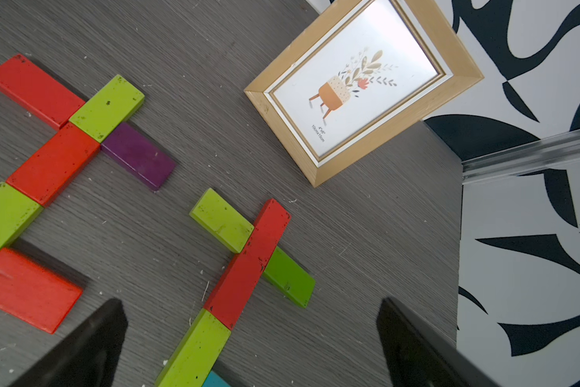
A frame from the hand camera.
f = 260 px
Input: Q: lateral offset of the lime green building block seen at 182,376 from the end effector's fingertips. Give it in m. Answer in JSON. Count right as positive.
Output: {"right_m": -0.058}
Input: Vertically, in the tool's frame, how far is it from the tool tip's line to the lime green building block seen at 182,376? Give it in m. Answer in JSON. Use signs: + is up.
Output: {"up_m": -0.142}
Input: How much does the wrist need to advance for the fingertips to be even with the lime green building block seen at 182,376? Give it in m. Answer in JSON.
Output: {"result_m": 0.049}
